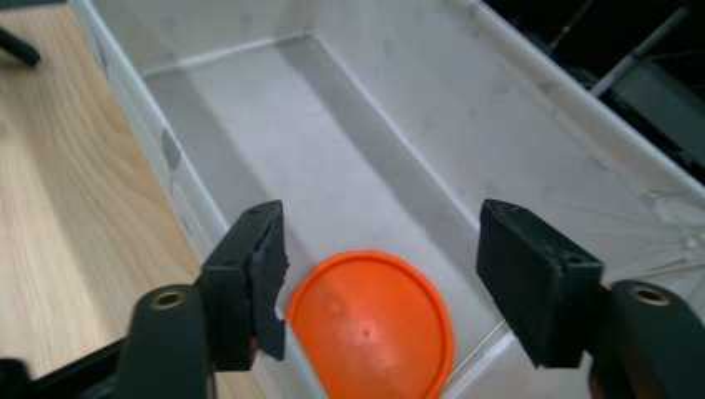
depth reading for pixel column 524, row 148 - 0.329 m
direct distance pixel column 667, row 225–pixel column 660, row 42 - 1.374 m
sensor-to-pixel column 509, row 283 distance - 0.085 m
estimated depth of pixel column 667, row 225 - 0.260 m
